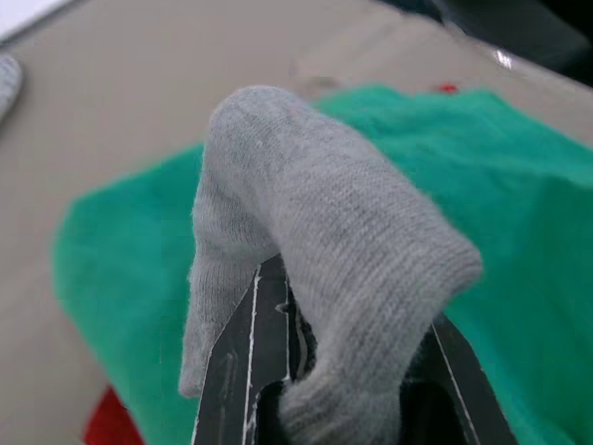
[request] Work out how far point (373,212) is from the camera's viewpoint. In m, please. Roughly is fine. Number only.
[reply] 0.06
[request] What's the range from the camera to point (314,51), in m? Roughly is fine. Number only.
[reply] 0.32
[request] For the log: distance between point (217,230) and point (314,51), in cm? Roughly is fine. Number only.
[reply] 27
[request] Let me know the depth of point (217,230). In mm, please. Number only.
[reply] 104
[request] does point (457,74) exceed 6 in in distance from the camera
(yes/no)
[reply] Yes
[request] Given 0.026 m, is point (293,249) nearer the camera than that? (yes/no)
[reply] No
